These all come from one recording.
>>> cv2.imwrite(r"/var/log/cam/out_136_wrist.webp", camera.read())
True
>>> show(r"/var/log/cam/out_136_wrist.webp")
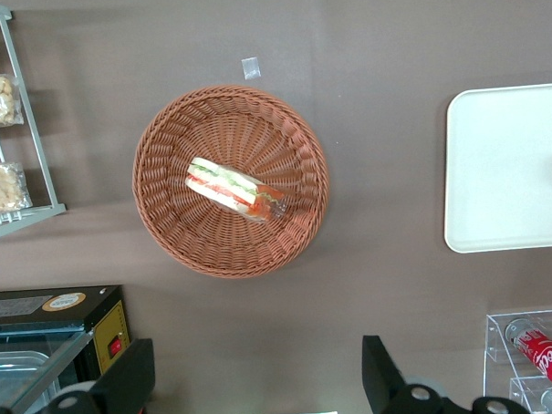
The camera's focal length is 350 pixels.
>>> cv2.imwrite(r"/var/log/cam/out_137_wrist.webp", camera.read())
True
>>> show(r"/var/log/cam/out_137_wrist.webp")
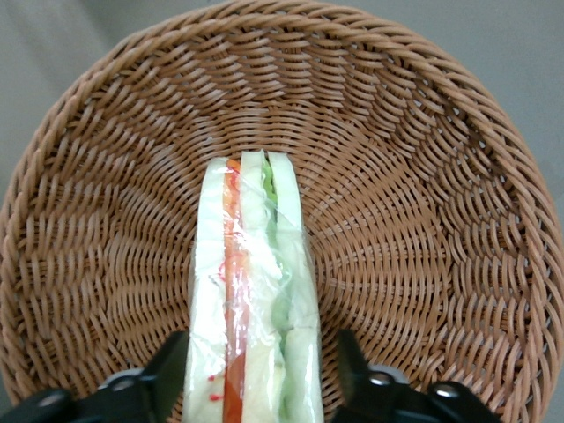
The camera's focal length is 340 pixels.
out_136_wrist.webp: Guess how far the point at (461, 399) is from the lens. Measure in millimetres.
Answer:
661
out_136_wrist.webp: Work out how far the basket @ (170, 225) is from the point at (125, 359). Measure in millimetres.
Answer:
466
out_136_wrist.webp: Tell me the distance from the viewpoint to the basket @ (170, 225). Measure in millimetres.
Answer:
576
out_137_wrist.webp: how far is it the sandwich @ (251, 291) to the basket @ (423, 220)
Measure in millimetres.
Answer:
128
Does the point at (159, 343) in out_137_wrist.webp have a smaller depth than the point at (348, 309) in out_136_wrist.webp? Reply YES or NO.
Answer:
YES
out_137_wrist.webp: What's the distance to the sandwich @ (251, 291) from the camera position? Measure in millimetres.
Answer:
129
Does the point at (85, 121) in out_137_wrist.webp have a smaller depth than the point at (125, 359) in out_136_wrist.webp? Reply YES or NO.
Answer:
NO
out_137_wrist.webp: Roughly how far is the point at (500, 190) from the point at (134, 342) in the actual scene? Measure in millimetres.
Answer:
232
